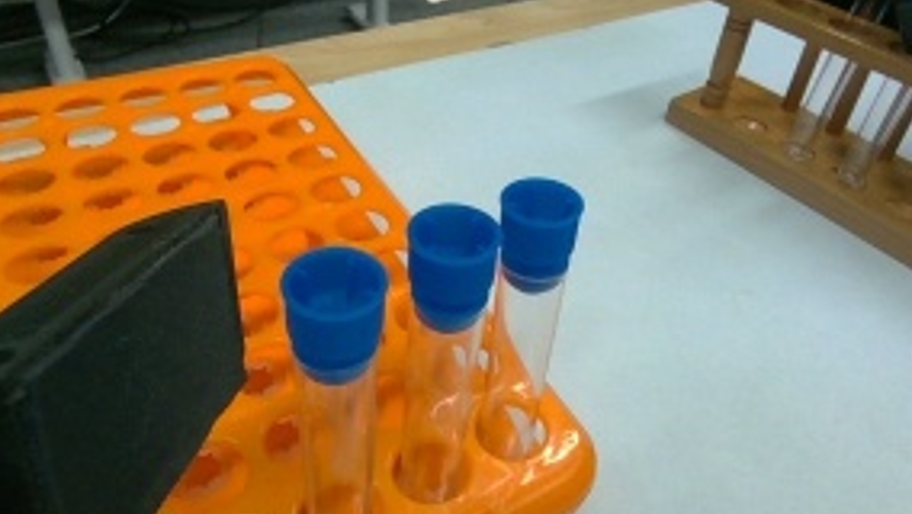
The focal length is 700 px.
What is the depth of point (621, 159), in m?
0.37
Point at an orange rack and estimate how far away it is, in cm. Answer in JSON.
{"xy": [85, 155], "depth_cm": 24.5}
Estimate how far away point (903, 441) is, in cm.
24.4
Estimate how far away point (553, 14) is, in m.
0.58
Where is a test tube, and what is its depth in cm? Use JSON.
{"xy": [541, 203], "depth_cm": 14.1}
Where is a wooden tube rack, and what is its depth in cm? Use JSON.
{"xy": [733, 114], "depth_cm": 39.4}
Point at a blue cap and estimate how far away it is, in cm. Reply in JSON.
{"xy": [454, 232], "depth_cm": 12.5}
